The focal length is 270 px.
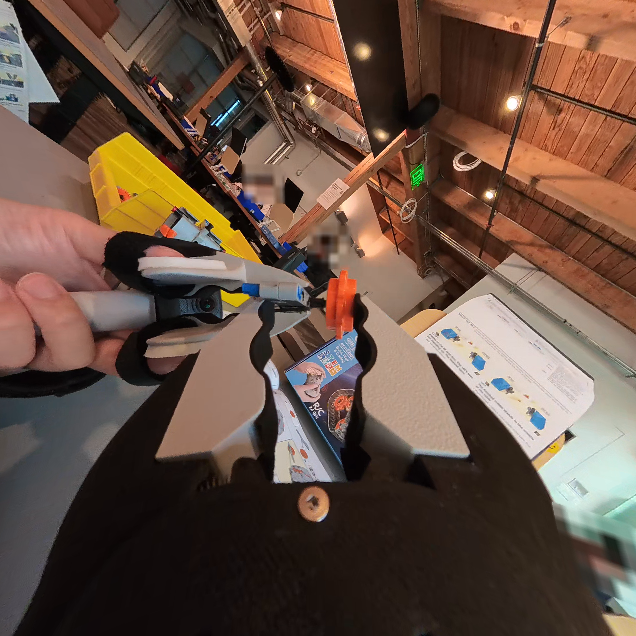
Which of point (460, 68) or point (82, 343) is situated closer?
point (82, 343)

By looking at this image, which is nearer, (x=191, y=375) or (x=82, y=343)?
(x=191, y=375)

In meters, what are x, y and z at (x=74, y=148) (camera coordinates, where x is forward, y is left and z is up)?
(2.237, 2.042, 1.417)

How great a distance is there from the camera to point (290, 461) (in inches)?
13.48

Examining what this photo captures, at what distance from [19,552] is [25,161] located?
1.476 feet

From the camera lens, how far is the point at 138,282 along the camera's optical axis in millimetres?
146

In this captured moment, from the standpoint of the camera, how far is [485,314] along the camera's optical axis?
23.78 inches

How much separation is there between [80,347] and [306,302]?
11.1cm

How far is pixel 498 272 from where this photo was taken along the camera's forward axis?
4.428m

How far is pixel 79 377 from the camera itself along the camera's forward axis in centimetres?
15.1

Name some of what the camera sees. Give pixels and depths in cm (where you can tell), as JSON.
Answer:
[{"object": "yellow parts bin", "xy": [155, 192]}, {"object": "blue kit box", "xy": [327, 385], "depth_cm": 46.5}, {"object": "open instruction booklet", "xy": [509, 371], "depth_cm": 52.8}, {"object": "gear", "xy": [339, 302], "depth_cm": 13.9}]

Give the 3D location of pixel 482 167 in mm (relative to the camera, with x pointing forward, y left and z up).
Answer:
(3672, -2268, 2067)

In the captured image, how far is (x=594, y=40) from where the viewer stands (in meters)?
1.732

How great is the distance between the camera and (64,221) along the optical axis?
13.7 centimetres

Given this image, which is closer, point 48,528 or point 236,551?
point 236,551

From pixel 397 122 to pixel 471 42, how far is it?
2.983 feet

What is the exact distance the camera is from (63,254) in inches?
5.48

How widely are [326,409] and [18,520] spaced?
35.7 cm
